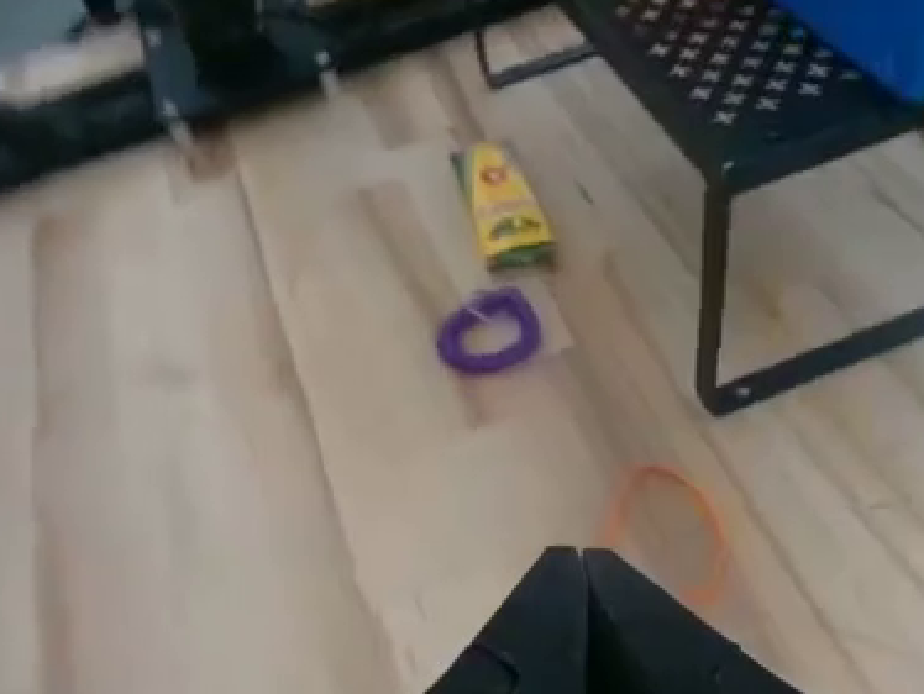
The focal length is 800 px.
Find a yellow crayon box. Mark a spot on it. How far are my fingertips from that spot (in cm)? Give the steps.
Where the fingertips would meet: at (592, 579), depth: about 10.9 cm
Yellow crayon box: at (507, 208), depth: about 43.7 cm
Forward = object depth - fingertip depth = 43.7 - 10.9 = 32.8 cm
Right of the fingertips: about -1.4 cm
Down from the fingertips: about -14.7 cm
Total distance = sqrt(forward^2 + right^2 + down^2) = sqrt(32.8^2 + (-1.4)^2 + (-14.7)^2) = 36.0 cm
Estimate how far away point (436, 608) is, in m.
0.326
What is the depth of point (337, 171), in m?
0.502
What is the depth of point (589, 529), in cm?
33.7
